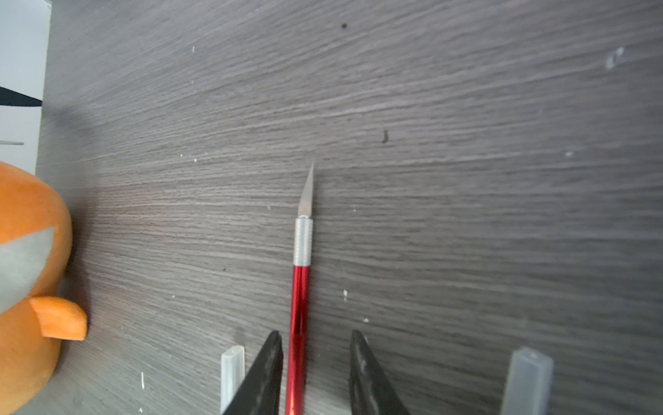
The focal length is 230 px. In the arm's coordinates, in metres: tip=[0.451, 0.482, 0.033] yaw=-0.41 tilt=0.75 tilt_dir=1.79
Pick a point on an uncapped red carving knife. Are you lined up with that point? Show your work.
Uncapped red carving knife: at (300, 294)
Where the gripper would land if lowered vertically: (328, 335)
Offset right in the picture: about -0.010 m
Offset up in the picture: about 0.016 m
Picture right, in the arm's axes = (cos(yaw), sin(yaw)) = (cos(-0.41), sin(-0.41)) = (0.917, -0.399)
Picture up, in the arm's axes = (-sin(yaw), cos(yaw)) = (0.399, 0.917)
Move = offset right * picture right + offset up * picture up = -0.010 * (0.917, -0.399) + 0.016 * (0.399, 0.917) = (-0.003, 0.019) m
Target = tip + move = (0.451, 0.482) + (-0.003, 0.019) = (0.448, 0.501) m
Distance to move = sqrt((-0.003)^2 + 0.019^2) = 0.019 m
Lined up (within 0.02 m)? 0.019 < 0.02, so yes
